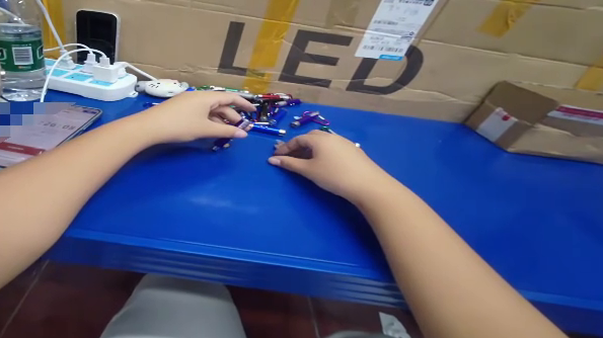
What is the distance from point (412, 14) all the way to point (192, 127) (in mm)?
424

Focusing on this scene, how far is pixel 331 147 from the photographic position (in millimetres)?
351

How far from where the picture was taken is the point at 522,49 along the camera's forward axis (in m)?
0.59

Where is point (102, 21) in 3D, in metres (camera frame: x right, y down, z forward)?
(-0.329, -0.330, 0.428)

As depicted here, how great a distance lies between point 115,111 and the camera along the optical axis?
428 mm

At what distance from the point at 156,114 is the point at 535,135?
0.57 metres

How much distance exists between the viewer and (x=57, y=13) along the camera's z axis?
36.2 cm

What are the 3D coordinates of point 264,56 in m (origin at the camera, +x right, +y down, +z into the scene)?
(-0.052, -0.247, 0.514)

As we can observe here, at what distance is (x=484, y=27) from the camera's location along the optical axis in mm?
538

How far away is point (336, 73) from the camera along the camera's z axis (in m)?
0.57

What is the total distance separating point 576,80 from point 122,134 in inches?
29.21

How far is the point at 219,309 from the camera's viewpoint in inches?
21.31

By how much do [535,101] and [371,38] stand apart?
0.26m

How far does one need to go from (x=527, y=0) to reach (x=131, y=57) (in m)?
0.60

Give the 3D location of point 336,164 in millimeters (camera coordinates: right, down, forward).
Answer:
(30, -8, 341)

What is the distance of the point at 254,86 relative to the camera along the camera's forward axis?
561 millimetres

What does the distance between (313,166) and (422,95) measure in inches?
15.27

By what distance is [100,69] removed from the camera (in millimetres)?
381
